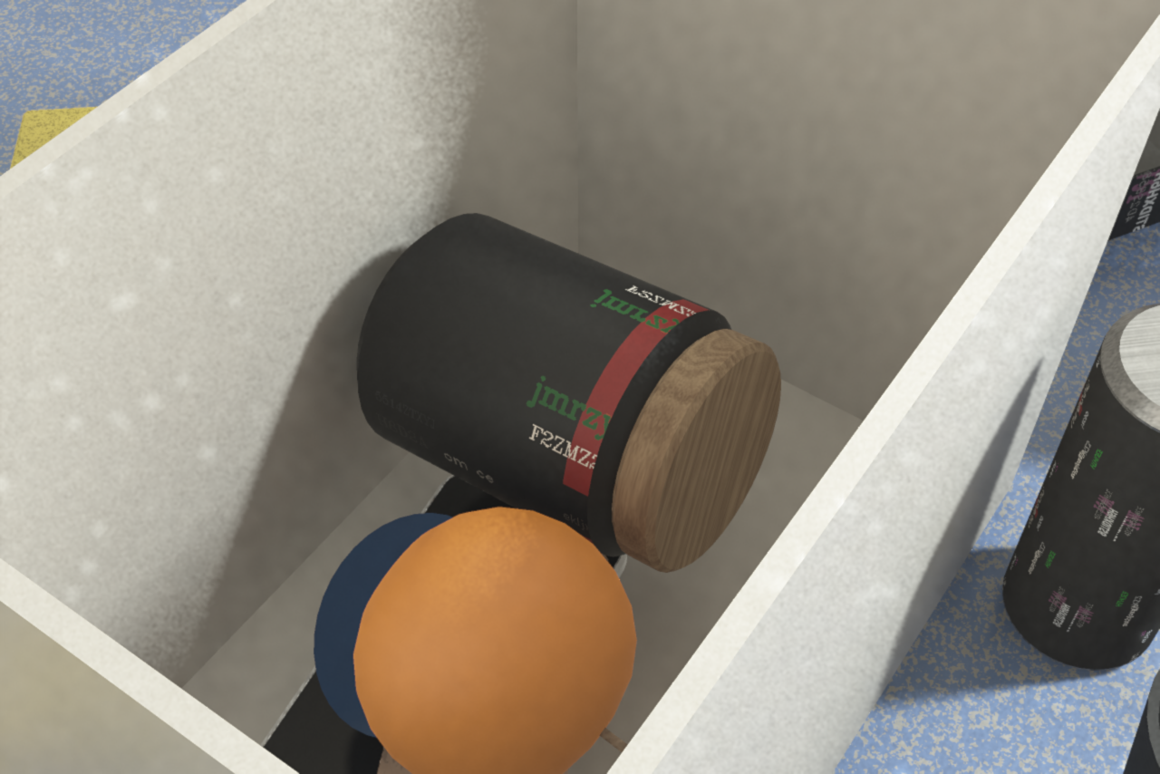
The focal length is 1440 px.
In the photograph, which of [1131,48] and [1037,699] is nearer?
[1131,48]

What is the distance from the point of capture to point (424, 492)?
1.759 feet

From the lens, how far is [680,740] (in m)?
0.242

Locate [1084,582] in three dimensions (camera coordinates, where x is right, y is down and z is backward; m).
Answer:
(0.159, 0.062, -0.453)

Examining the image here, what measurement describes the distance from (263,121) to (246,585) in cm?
17.6

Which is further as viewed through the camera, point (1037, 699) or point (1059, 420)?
point (1059, 420)

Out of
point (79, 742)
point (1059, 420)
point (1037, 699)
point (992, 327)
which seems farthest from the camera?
point (1059, 420)

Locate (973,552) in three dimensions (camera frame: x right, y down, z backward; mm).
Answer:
(143, 60, -522)

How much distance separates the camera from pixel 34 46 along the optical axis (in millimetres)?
711

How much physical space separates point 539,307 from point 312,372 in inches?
3.42

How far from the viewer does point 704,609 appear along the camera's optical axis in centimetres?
50.4

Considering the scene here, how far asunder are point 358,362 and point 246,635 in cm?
11.6

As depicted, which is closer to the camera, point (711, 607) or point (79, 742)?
point (79, 742)

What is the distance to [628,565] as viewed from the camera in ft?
1.691

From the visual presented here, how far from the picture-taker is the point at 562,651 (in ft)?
1.122

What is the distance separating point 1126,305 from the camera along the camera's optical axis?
1.965 feet

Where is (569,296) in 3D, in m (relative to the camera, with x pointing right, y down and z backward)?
(-0.003, -0.027, -0.425)

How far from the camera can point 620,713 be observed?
47.9cm

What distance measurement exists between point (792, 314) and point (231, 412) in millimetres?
216

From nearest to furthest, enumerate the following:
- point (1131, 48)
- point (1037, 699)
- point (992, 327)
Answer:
point (992, 327)
point (1131, 48)
point (1037, 699)

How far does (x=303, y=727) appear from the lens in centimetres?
46.7

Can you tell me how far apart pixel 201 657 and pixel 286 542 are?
0.048 meters
